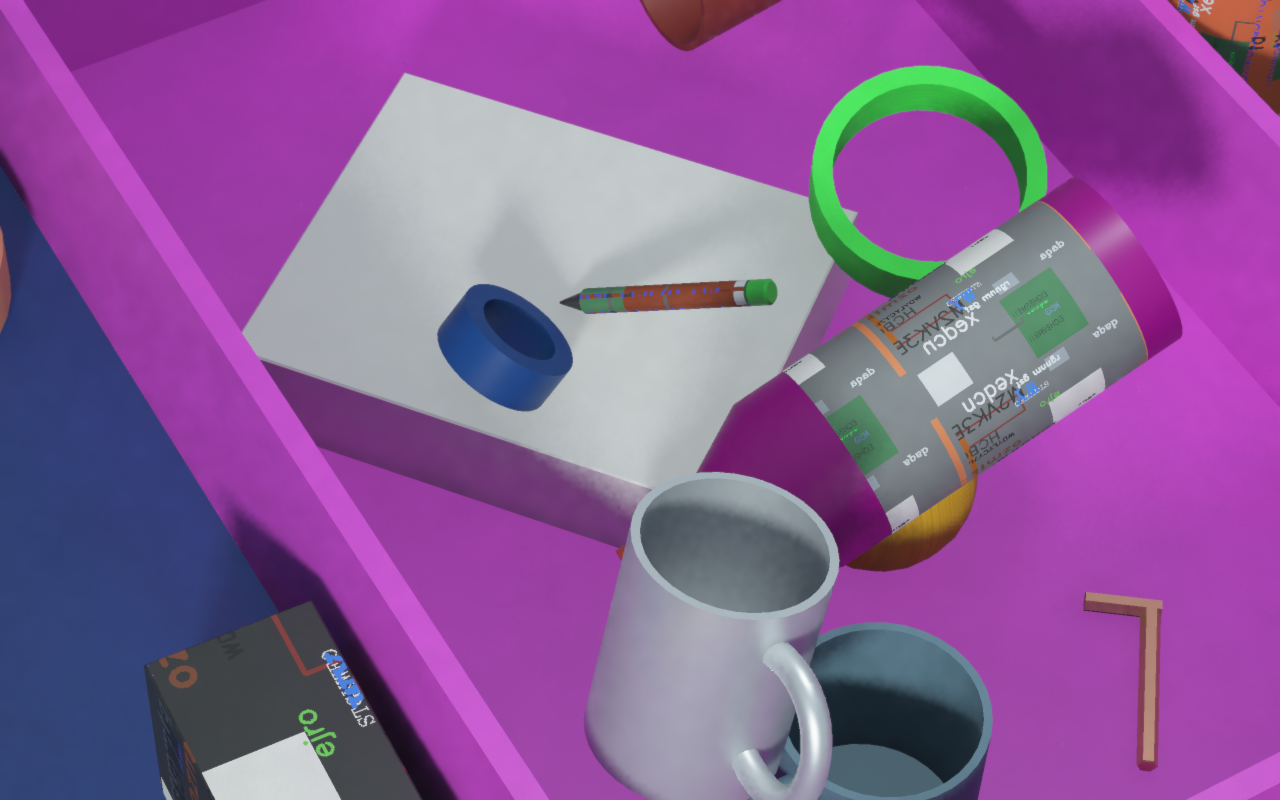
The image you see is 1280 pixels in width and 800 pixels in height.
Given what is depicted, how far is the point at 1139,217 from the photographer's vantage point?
4.437 feet

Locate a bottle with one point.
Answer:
(955,370)

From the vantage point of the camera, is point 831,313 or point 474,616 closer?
point 474,616

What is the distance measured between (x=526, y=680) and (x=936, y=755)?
6.05 inches

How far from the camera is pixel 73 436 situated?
4.223ft

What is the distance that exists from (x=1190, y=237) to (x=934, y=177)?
0.119 meters

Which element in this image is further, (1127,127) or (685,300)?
(1127,127)

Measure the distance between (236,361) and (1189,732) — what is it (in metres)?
0.373

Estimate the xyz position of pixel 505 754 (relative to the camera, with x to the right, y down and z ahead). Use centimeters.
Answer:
(-4.3, 11.4, 105.7)

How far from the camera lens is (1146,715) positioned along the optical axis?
47.56 inches

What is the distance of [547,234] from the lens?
1298 mm

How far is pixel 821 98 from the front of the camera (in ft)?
4.635

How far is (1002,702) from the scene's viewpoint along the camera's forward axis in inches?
47.94

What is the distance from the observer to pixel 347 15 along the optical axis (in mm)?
1435

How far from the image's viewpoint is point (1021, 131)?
129.0cm

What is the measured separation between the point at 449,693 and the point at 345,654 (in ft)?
0.354

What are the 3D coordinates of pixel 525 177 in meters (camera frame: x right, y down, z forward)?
(-0.046, -0.089, 1.318)

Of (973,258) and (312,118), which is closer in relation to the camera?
(973,258)

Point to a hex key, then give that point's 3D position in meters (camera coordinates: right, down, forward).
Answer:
(1146, 666), at (0.188, 0.099, 1.222)
